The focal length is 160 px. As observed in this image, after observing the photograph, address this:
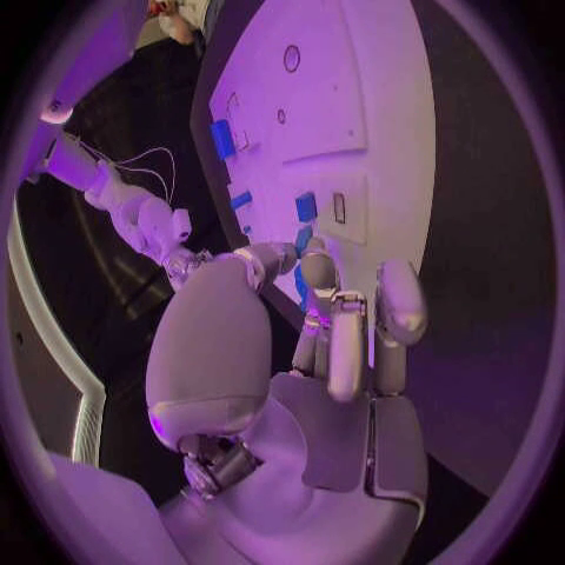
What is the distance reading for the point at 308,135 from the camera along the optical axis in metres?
0.125

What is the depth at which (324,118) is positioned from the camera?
0.104 m

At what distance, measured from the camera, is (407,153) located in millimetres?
75

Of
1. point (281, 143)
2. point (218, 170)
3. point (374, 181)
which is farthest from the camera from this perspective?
point (218, 170)

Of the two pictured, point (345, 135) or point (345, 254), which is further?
point (345, 254)

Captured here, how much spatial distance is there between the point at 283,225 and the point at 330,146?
0.137m

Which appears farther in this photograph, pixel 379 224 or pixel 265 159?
pixel 265 159

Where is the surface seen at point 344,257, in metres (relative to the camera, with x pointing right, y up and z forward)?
(0.068, 0.023, 0.173)

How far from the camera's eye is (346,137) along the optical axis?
9.9cm

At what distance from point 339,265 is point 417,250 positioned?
0.095 meters

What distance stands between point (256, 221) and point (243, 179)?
0.240ft

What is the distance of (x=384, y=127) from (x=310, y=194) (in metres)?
0.090

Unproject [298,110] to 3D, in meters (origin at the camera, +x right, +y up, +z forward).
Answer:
(0.013, 0.131, 0.117)

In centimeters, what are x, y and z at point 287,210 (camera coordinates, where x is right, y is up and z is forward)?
(0.5, 8.0, 21.3)

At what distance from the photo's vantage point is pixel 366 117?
8.4 centimetres

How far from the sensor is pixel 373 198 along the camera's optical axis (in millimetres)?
113

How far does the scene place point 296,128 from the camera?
0.430 feet

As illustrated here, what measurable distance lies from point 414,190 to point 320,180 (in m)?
0.088

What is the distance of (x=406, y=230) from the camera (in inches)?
3.97

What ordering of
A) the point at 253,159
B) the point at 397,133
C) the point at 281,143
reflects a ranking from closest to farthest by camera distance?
the point at 397,133 → the point at 281,143 → the point at 253,159

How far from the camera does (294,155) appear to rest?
0.150 meters

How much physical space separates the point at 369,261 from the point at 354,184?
0.064 meters
